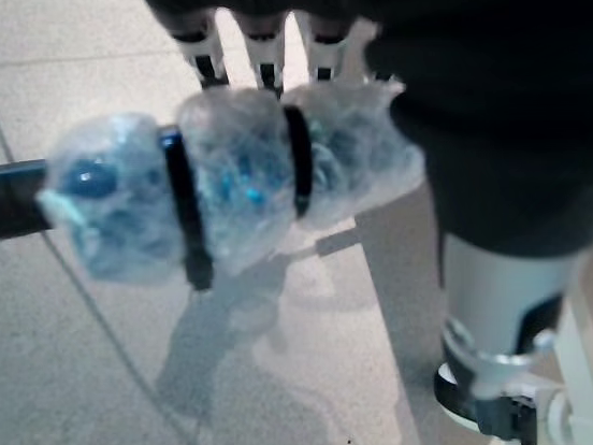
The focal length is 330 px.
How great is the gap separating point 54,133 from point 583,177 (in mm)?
441

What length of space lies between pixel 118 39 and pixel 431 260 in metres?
0.504

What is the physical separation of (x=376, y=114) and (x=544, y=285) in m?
0.085

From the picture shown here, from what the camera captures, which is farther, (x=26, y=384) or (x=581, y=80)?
(x=26, y=384)

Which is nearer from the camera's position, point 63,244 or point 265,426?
point 63,244

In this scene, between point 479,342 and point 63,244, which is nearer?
point 479,342

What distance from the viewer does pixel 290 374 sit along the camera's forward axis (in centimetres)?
40.6

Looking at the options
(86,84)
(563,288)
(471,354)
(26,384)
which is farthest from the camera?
(86,84)

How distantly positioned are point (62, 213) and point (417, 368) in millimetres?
483

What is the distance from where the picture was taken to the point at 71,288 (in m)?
0.346

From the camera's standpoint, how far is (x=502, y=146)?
0.072 metres

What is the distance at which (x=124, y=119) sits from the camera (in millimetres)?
119

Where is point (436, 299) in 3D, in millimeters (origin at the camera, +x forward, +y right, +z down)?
(498, 212, 117)

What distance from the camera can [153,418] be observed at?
1.154 feet

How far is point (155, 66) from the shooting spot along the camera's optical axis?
41.2 cm

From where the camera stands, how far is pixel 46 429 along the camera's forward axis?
321 mm

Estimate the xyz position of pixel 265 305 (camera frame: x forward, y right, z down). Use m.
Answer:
(0.408, -0.038, 0.102)

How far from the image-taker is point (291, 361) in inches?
16.11

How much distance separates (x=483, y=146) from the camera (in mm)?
74

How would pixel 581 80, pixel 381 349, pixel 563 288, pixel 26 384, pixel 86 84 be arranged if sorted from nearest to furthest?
pixel 581 80, pixel 563 288, pixel 26 384, pixel 86 84, pixel 381 349

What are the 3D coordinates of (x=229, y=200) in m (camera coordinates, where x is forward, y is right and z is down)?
(0.119, -0.024, -0.008)

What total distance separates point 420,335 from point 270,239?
42.4cm

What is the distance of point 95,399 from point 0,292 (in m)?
0.136
